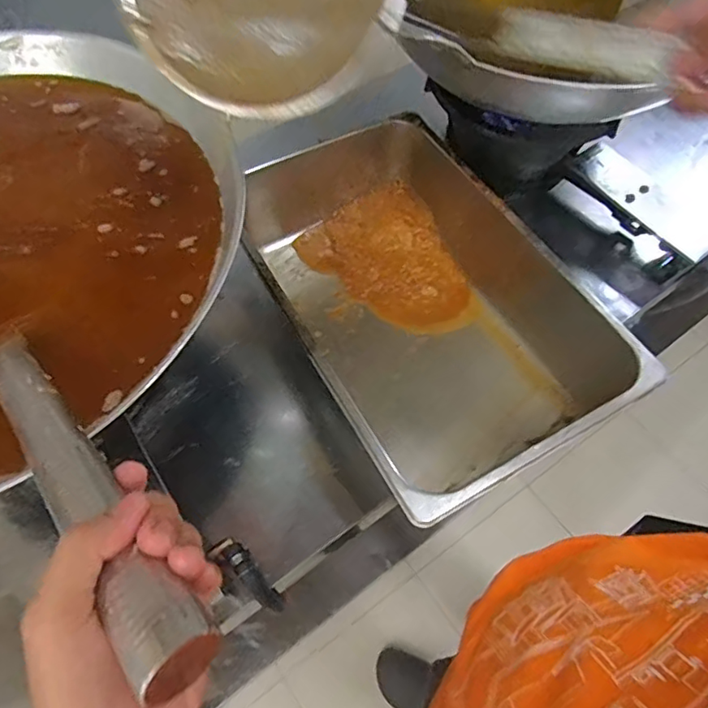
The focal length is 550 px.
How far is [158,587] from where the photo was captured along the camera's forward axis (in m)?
0.215

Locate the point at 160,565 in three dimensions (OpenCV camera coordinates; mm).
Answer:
(-79, 87, 224)

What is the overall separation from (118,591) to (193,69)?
342 mm

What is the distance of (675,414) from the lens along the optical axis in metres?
1.961

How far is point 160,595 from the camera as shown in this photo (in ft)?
0.695

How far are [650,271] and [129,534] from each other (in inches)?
35.94

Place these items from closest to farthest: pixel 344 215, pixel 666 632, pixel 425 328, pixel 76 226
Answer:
pixel 666 632
pixel 76 226
pixel 425 328
pixel 344 215

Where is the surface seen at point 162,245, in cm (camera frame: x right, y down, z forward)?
(-17.8, -10.1, 50.8)

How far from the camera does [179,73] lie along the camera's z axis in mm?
389

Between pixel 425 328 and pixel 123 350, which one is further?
pixel 425 328

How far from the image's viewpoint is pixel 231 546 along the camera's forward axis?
1.959 feet

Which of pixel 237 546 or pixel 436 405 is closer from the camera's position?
pixel 237 546

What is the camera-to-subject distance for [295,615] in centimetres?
128.2

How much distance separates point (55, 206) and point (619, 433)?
1.408 m

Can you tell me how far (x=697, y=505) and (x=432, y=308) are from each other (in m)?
1.047

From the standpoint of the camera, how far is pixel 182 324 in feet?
1.543

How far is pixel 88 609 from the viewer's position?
0.707ft

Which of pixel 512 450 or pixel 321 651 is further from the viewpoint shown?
pixel 321 651

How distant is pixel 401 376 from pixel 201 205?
344 mm

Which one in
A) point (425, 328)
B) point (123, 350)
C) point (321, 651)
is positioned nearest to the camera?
point (123, 350)

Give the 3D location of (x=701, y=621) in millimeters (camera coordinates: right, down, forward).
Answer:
(188, 145, 295)

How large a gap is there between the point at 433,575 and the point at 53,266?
1243 millimetres

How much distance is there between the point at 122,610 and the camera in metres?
0.210
